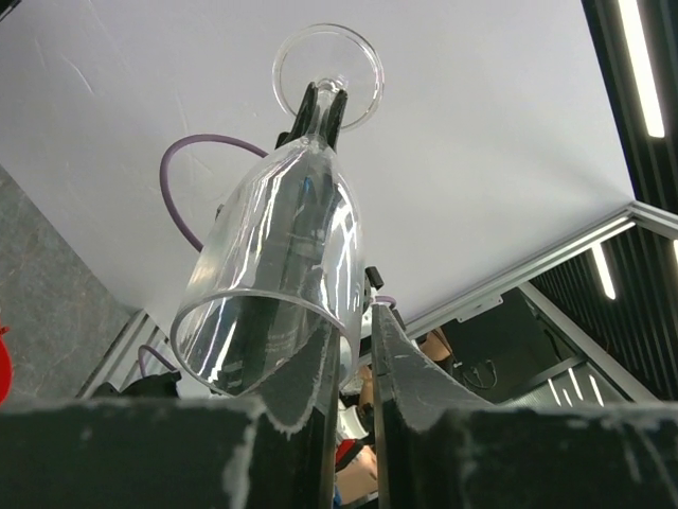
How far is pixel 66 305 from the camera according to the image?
2.256ft

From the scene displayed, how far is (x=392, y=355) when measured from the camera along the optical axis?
0.097 m

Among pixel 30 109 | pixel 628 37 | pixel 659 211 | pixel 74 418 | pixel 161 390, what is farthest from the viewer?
pixel 628 37

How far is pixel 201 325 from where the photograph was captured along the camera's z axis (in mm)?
143

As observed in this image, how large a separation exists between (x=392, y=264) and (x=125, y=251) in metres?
0.475

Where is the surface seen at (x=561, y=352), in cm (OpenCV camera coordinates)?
(245.4, 107.7, 486.6)

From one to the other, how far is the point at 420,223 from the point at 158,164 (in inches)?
18.17

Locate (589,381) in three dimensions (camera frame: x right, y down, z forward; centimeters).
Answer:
(261.2, 131.9, 458.5)

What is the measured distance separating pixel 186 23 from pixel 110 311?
0.473 metres

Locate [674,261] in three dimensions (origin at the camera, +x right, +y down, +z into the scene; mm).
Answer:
(2179, 45, 2821)

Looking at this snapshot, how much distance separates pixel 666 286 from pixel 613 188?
2824 mm

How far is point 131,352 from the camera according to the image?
0.766m

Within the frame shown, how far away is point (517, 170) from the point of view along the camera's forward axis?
81.6 cm

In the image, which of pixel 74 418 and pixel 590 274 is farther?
pixel 590 274

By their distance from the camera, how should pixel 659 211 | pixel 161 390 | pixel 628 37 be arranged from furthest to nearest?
pixel 628 37 → pixel 659 211 → pixel 161 390

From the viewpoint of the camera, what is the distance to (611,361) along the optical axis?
4.246 metres

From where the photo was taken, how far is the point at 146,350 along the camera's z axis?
0.806 metres

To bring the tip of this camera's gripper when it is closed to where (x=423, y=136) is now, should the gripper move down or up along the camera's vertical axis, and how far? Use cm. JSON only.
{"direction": "up", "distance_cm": 22.3}

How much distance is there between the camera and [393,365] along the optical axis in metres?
0.092

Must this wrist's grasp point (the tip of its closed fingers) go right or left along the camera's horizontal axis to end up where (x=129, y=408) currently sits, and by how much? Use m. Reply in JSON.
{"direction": "left", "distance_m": 0.023}

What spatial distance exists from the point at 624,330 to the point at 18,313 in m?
4.393

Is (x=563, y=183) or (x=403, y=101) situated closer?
(x=403, y=101)

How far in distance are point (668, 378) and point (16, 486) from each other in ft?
14.556

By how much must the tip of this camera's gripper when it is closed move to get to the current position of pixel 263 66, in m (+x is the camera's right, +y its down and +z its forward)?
(-0.125, -0.315, 0.580)

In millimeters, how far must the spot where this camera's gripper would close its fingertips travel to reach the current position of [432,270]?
757

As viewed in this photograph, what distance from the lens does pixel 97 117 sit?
0.733 metres

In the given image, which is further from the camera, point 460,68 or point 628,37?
point 628,37
